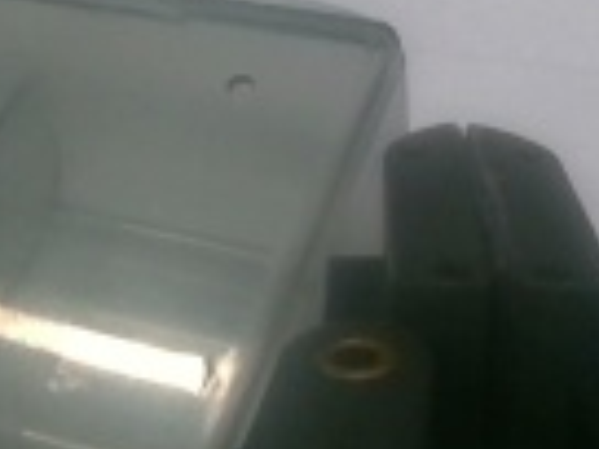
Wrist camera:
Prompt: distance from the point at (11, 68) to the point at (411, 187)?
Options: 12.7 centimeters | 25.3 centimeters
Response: 12.7 centimeters

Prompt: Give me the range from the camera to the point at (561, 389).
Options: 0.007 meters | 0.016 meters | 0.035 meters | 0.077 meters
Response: 0.077 meters

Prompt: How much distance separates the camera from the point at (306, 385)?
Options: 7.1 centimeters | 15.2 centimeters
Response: 7.1 centimeters

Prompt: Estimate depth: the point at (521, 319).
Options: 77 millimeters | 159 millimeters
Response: 77 millimeters

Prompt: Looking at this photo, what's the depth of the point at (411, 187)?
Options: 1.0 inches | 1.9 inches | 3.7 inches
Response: 3.7 inches

